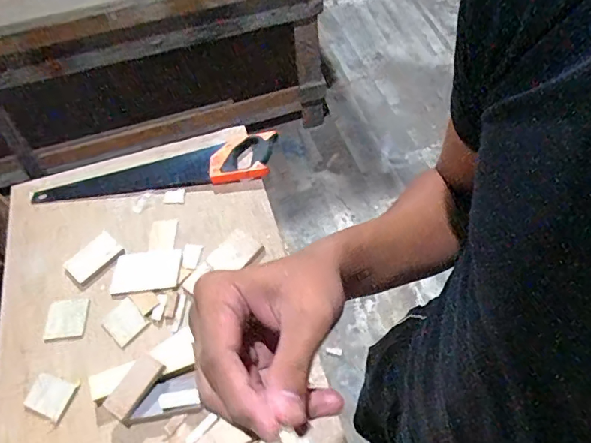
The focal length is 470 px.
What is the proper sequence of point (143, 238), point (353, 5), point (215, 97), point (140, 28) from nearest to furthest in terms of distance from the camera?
point (143, 238) → point (140, 28) → point (215, 97) → point (353, 5)

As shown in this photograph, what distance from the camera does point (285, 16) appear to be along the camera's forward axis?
167.8 centimetres

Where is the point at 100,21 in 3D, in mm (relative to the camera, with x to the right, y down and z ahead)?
(-598, -612, 1438)

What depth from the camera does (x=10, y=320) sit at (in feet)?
2.663

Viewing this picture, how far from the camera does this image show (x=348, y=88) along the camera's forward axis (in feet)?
7.629

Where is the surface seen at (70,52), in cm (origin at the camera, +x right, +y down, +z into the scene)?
(-71.0, -53.4, 148.0)

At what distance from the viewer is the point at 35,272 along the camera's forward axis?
84.7 cm

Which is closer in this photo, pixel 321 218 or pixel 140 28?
pixel 140 28

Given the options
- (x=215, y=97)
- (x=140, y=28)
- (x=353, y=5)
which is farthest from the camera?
(x=353, y=5)

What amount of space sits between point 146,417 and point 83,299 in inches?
10.05

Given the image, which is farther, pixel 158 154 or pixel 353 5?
pixel 353 5

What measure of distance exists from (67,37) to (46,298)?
0.941 m

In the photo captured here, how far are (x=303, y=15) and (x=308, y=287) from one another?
5.395 ft

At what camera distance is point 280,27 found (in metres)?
1.702

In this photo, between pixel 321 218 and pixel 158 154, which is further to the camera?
pixel 321 218

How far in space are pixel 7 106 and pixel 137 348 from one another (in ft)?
3.945

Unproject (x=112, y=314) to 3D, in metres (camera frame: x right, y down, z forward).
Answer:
(-0.319, 0.163, 0.818)

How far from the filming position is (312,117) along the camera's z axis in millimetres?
2134

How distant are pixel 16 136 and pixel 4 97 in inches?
8.15

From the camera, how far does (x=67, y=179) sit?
1.020m

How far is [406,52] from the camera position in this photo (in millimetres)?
2411

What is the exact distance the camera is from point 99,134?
1801 mm

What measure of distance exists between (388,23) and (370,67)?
11.71 inches
